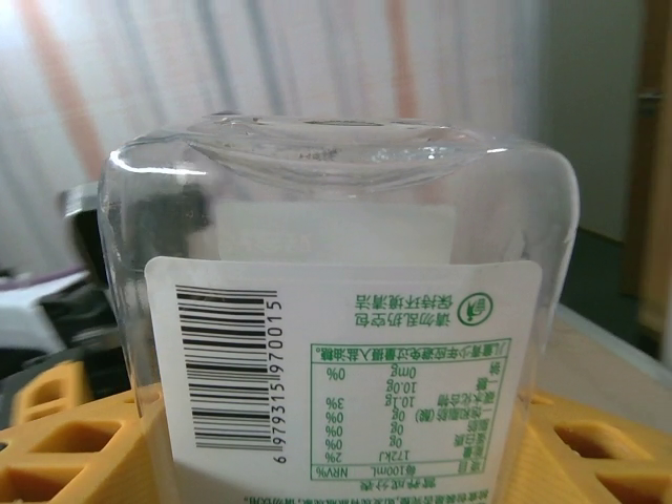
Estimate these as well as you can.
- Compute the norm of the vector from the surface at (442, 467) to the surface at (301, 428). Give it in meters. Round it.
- 0.02 m
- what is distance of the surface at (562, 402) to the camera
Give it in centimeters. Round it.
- 8 cm
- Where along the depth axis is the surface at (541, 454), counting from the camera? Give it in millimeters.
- 65 mm
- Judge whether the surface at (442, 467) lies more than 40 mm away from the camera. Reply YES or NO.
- YES
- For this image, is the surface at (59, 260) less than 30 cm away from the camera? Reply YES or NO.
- NO
